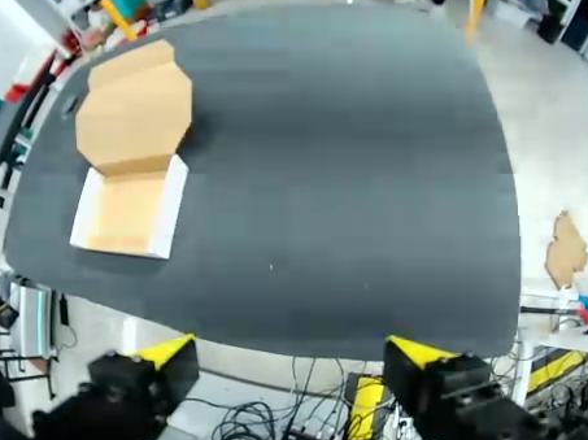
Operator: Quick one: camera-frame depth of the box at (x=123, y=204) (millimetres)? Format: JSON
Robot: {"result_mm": 390}
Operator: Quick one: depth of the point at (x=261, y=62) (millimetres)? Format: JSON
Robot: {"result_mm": 440}
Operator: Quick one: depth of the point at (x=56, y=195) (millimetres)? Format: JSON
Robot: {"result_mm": 442}
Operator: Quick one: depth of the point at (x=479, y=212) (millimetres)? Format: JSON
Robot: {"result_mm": 311}
